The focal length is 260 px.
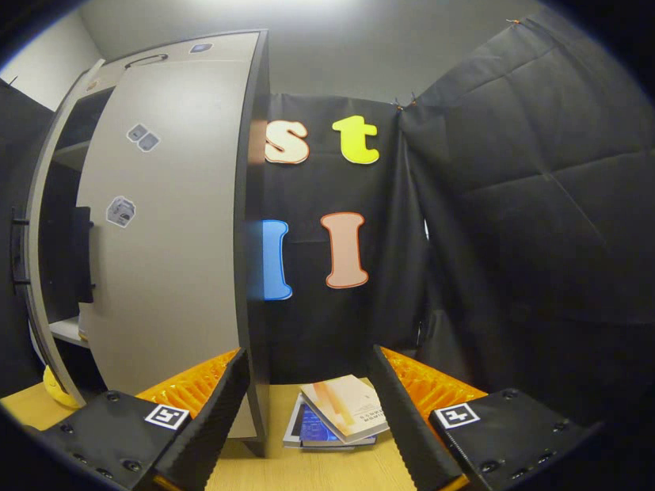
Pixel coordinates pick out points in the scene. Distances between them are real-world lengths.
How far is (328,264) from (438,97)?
882 millimetres

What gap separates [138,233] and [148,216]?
30 millimetres

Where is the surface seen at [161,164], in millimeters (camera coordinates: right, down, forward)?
(-233, -132, 283)

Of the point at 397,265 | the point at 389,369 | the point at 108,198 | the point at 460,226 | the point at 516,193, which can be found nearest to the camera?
the point at 389,369

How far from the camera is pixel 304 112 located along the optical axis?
95.9 centimetres

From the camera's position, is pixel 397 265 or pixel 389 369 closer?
pixel 389 369

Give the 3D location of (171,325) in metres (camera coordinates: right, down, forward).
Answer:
(-0.216, 0.127, 0.288)

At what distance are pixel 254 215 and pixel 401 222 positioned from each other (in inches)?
28.02

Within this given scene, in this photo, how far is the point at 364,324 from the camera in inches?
37.76

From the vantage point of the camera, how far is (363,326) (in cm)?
95.7

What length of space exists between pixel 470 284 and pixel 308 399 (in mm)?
624

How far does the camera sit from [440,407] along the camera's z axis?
0.07 metres

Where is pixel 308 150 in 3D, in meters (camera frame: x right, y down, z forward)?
(-0.072, -0.430, 0.944)

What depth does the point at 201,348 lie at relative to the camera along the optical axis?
0.30 metres

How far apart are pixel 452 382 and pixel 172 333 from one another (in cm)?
34.6

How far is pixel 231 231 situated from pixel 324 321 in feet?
2.31

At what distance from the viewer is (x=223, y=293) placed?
318mm

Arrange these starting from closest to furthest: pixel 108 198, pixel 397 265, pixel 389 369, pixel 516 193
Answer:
pixel 389 369, pixel 108 198, pixel 516 193, pixel 397 265

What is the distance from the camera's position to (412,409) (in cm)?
7.5

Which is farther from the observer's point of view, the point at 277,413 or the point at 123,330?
the point at 277,413

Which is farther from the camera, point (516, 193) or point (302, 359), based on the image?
point (302, 359)

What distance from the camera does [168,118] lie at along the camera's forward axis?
0.28 meters

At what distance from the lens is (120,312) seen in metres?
0.26
